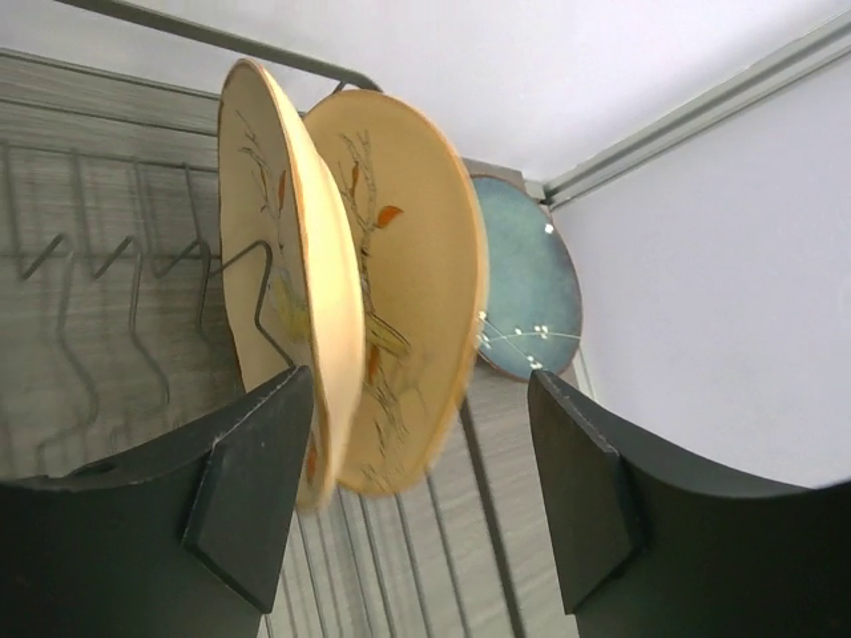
Given the fingertips' 20 centimetres straight-line range, does the tan plate seen at (406, 189) lie out of range?
A) No B) Yes
A) No
Along the horizontal axis, is the teal plate seen at (533, 319) right of the end effector?
A) No B) Yes
B) Yes
Thinking about the teal plate seen at (533, 319), would the tan plate seen at (406, 189) need to go farther away from the camera or closer to the camera to end up in the same spot?
A) closer B) farther
B) farther
